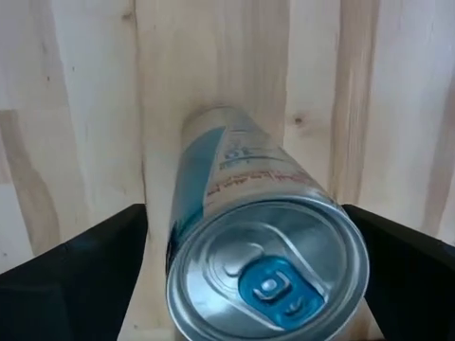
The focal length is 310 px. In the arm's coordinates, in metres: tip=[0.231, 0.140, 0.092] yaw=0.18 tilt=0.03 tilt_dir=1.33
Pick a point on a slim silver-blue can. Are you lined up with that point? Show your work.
Slim silver-blue can: at (262, 256)
Going straight down, the gripper lands at: (251, 220)
Offset right in the image ≈ -0.001 m
Offset up in the image ≈ 0.007 m (measured in the arm's xy plane; from this camera angle, the point appears below the landing spot)
Image right, in the arm's axes = (cos(yaw), sin(yaw)) = (cos(0.18), sin(0.18)) = (0.984, 0.179)
Image up, in the arm's axes = (-sin(yaw), cos(yaw)) = (-0.179, 0.984)
Move = offset right · image right + offset up · image up = -0.001 · (0.984, 0.179) + 0.007 · (-0.179, 0.984) = (-0.002, 0.007) m
Goal = tip + move = (0.231, 0.140) + (-0.002, 0.007) = (0.229, 0.147) m
Length of the move = √((-0.002)² + 0.007²) = 0.007 m
Lined up (within 0.02 m)? 0.007 < 0.02, so yes
